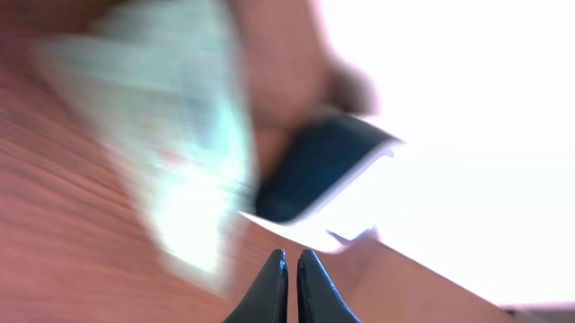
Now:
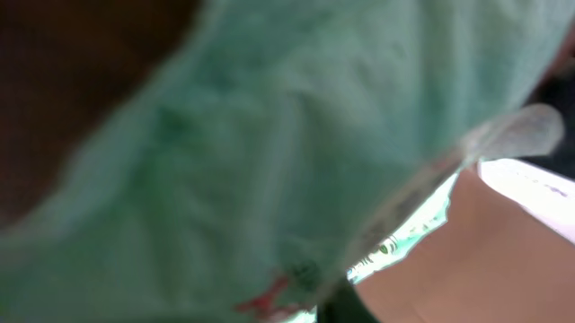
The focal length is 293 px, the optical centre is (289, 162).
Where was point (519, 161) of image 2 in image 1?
[269, 221]
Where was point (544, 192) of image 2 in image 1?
[297, 238]
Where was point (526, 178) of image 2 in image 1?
[283, 230]
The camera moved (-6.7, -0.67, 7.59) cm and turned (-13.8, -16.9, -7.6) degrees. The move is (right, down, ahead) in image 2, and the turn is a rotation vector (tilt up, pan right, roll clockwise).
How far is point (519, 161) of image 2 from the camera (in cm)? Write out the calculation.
Match in image 1: (269, 221)
Lens distortion: small
With the camera's turn undone = (269, 221) rotated by (13.8, 16.9, 7.6) degrees = (353, 152)
Shift in x = 353 - 519 = -166 px
Pixels from centre = 353 - 289 = 64 px
Depth = (focal length * move right - pixels from centre * move ahead) / shift = (293 * (-6.7) - 64 * 7.59) / (-166) = (-1963.1 - 485.76) / (-166) = -2448.86 / (-166) = 14.8 cm
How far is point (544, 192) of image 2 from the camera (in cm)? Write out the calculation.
Match in image 1: (297, 238)
Lens distortion: small
With the camera's turn undone = (297, 238) rotated by (13.8, 16.9, 7.6) degrees = (379, 174)
Shift in x = 379 - 544 = -165 px
Pixels from centre = 379 - 289 = 90 px
Depth = (focal length * move right - pixels from centre * move ahead) / shift = (293 * (-6.7) - 90 * 7.59) / (-165) = (-1963.1 - 683.1) / (-165) = -2646.2 / (-165) = 16.0 cm
